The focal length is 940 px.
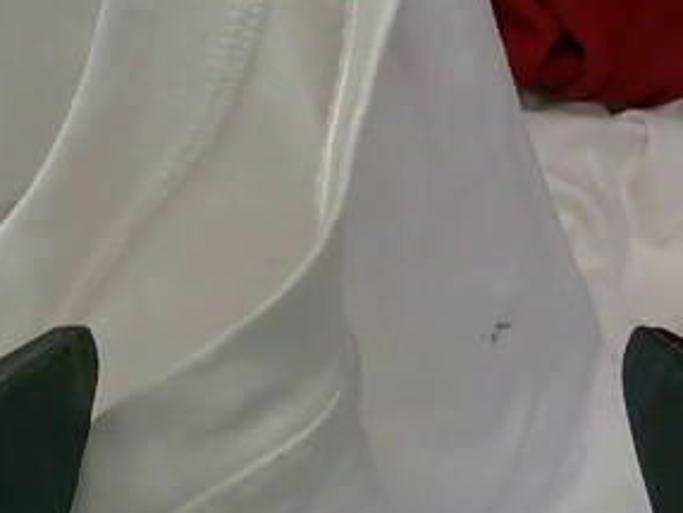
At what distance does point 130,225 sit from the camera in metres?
0.154

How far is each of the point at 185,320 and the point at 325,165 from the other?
0.119 feet

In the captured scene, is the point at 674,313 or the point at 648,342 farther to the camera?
the point at 674,313

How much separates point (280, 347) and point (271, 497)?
0.085 feet

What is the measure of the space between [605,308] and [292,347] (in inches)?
11.91

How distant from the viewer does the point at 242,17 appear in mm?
142

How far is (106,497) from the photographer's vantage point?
0.479 feet

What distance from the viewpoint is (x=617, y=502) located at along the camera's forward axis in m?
0.363

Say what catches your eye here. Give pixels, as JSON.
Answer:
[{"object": "white t-shirt", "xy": [72, 5]}]

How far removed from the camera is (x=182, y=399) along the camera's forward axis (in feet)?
0.468

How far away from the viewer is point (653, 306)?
0.427 m

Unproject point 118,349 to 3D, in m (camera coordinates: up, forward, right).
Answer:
(-0.016, 0.160, -0.038)

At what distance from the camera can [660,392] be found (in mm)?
134

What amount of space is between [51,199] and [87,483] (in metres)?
0.046

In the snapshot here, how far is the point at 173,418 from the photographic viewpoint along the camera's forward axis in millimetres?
143

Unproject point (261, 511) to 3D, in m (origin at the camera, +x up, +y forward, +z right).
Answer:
(-0.041, 0.151, -0.013)
